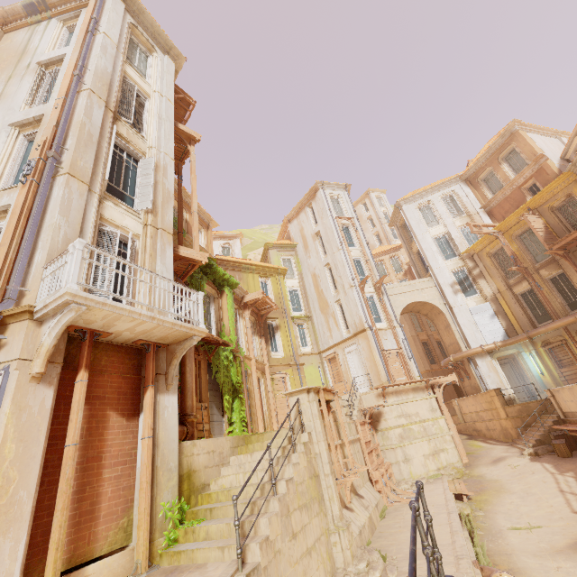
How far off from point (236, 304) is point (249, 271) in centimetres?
537

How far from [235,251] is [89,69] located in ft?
86.4

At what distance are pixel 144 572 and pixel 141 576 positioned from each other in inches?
4.8

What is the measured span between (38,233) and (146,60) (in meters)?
12.3

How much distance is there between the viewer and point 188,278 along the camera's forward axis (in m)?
14.5

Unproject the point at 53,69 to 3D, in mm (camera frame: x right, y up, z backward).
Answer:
(-9056, 8431, -11125)

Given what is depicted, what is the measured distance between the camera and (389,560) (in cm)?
759

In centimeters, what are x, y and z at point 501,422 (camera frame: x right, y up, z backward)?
(1454, -913, -1967)

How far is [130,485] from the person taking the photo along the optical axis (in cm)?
596

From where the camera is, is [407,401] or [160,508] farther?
[407,401]

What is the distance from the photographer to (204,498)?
22.9 ft

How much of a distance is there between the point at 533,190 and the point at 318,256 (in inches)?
712

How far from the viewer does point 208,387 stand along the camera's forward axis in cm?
1345

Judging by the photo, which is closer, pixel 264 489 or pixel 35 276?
pixel 35 276

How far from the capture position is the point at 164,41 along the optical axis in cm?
1469

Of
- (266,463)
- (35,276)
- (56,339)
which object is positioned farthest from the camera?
(266,463)

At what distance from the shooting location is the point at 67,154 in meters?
7.57

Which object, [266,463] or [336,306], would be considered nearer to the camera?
[266,463]

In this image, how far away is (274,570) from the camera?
16.6 feet

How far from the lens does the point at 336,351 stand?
24438 millimetres

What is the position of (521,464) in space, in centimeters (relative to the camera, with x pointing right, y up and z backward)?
(1182, -894, -1463)

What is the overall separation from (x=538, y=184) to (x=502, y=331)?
11779 mm

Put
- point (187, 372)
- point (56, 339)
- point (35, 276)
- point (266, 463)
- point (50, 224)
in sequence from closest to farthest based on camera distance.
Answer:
point (56, 339) → point (35, 276) → point (50, 224) → point (266, 463) → point (187, 372)
